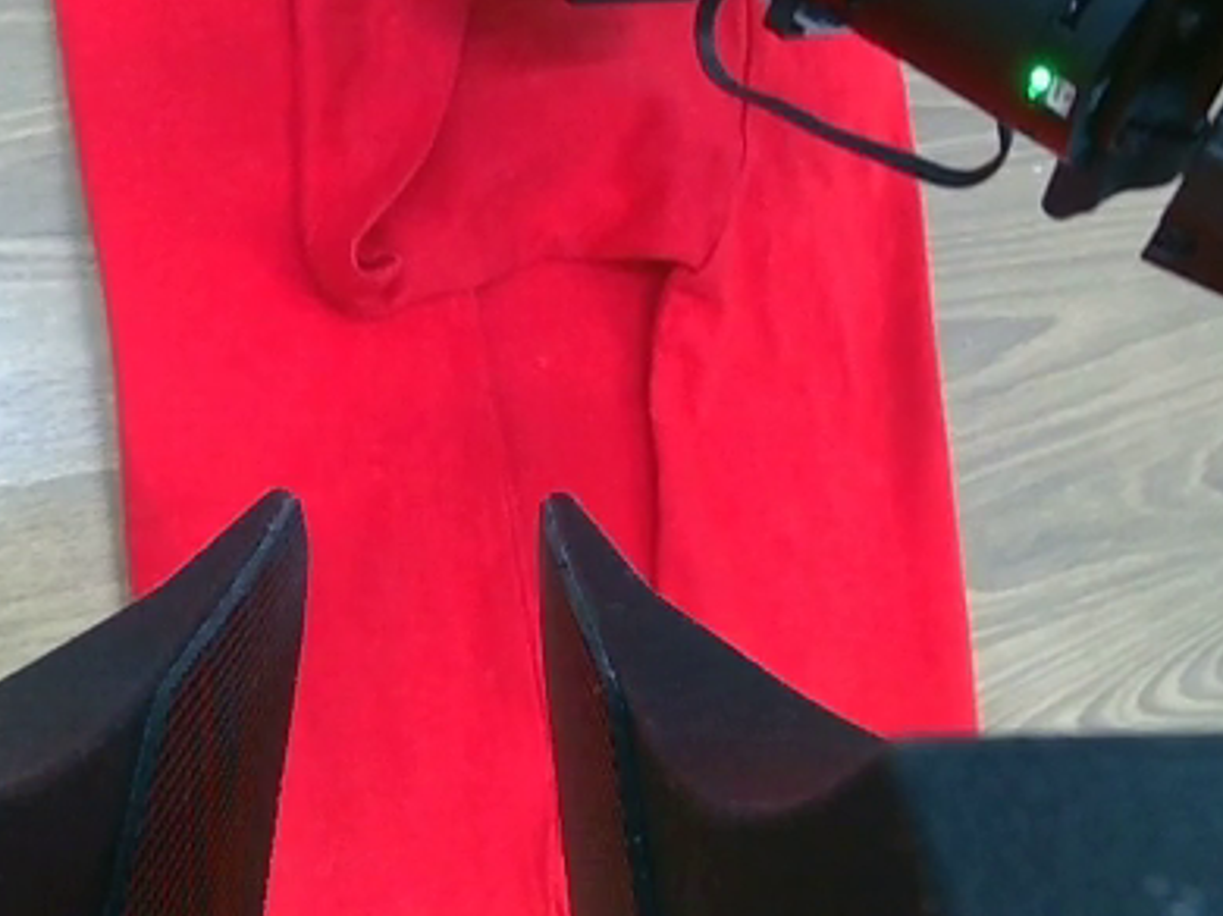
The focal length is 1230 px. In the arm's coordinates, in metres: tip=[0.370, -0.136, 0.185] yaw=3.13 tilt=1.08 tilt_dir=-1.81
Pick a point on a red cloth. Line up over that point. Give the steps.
Red cloth: pixel (446, 252)
Where the gripper would land: (174, 540)
Offset right in the image: about 0.068 m
Offset up in the image: about 0.078 m
Image right, in the arm's axes = (cos(yaw), sin(yaw)) = (cos(3.13), sin(3.13)) = (-1.000, 0.012)
Image up, in the arm's axes = (-sin(yaw), cos(yaw)) = (-0.012, -1.000)
Move = offset right * image right + offset up * image up = 0.068 * (-1.000, 0.012) + 0.078 * (-0.012, -1.000) = (-0.069, -0.077) m
Goal = tip + move = (0.370, -0.136) + (-0.069, -0.077) = (0.301, -0.213) m
Distance to move = sqrt((-0.069)^2 + (-0.077)^2) = 0.103 m
Lined up to begin with (within 0.02 m)? 0.103 >= 0.02, so no
